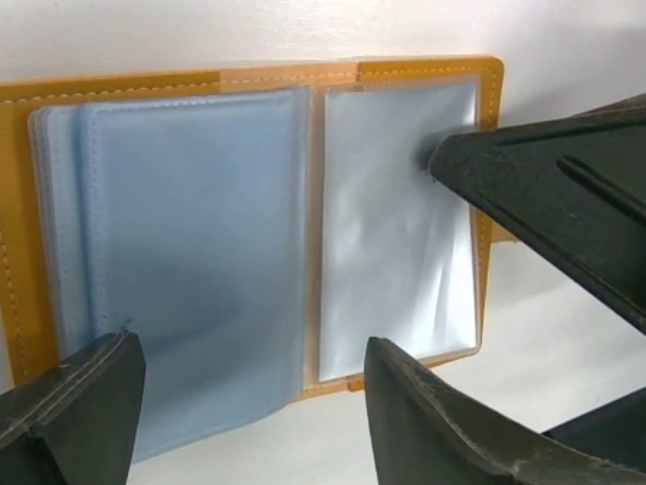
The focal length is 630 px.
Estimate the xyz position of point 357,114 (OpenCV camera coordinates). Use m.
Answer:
(0.009, -0.036, 0.183)

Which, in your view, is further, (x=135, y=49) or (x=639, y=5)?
(x=639, y=5)

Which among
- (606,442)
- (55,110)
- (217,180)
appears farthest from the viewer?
(606,442)

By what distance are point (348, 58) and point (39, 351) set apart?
0.370 feet

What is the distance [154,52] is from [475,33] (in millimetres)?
103

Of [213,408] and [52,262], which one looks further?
[213,408]

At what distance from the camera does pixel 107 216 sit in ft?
0.452

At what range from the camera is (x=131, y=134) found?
0.135m

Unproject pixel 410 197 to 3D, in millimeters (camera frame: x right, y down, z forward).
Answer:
(27, -14, 204)

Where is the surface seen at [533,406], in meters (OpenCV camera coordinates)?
(0.094, 0.074, 0.285)

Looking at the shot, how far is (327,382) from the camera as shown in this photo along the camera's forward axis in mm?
209

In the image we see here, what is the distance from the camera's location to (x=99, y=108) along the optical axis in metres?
0.132

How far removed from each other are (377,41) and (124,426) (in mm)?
122

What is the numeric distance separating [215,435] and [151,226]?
0.232 ft

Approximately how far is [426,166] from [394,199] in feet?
0.049

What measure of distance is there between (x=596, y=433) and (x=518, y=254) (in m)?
0.139

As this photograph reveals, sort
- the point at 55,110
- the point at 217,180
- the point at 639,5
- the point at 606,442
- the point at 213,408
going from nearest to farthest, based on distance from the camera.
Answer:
the point at 55,110, the point at 217,180, the point at 213,408, the point at 639,5, the point at 606,442

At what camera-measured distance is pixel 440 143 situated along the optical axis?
0.188 metres

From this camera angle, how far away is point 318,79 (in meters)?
0.172

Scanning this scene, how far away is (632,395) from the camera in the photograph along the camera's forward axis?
0.336 meters

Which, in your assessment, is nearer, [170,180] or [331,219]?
[170,180]

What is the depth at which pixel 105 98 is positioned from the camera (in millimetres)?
141

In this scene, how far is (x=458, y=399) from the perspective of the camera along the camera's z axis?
10.2 cm
